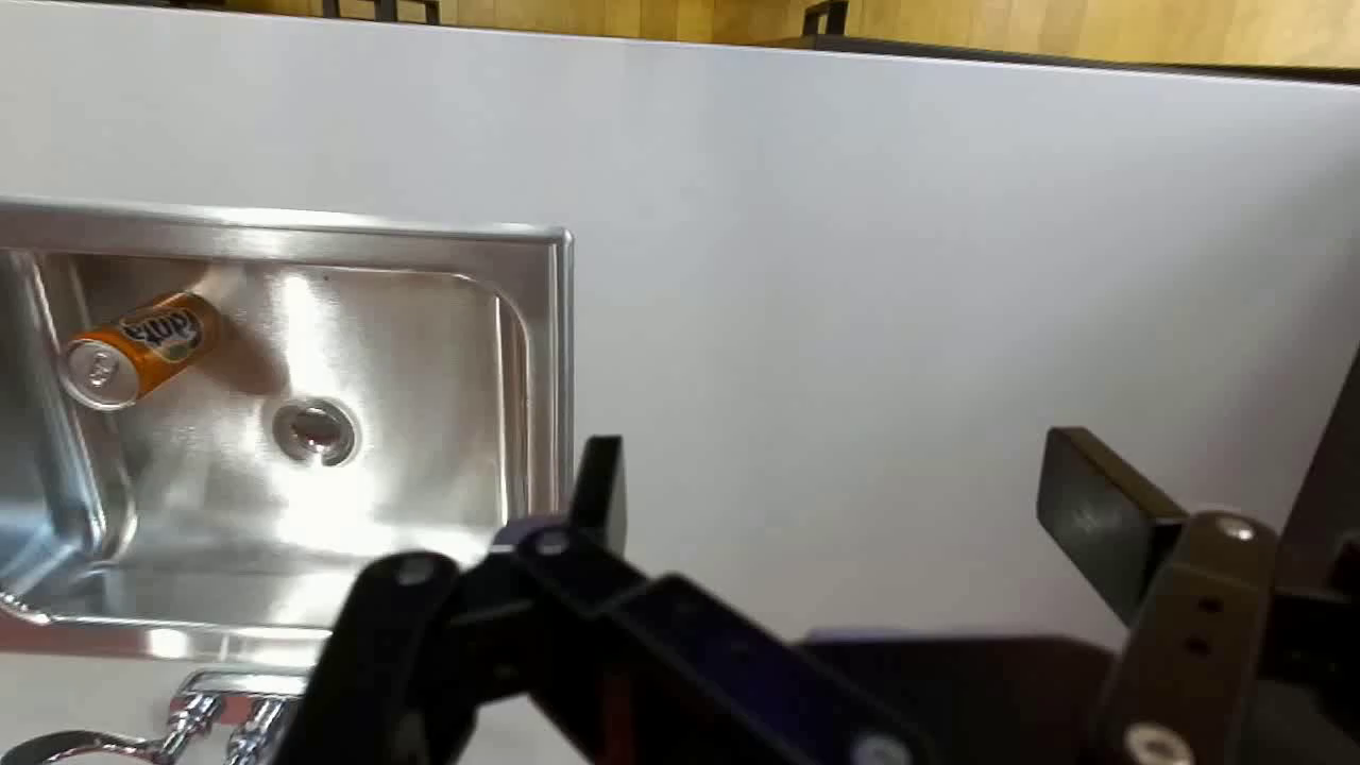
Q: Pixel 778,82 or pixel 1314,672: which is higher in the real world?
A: pixel 1314,672
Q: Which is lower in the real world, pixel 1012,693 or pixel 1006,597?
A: pixel 1006,597
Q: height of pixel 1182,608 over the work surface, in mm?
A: about 413 millimeters
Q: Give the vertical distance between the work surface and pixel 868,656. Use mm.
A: about 414 millimeters
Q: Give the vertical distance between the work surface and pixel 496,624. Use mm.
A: about 401 millimeters
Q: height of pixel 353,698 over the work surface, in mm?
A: about 422 millimeters
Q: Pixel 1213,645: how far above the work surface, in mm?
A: about 420 millimeters
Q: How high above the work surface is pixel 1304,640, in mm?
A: about 399 millimeters
